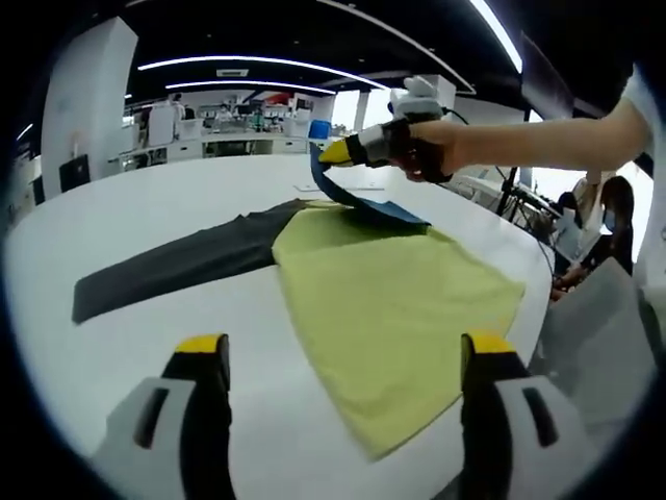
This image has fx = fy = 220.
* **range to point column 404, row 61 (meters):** 3.389
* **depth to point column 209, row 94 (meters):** 4.565
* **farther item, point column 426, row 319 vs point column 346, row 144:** point column 346, row 144
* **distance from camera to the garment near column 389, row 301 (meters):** 0.241
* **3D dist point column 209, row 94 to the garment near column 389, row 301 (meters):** 7.513
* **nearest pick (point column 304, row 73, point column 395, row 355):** point column 395, row 355
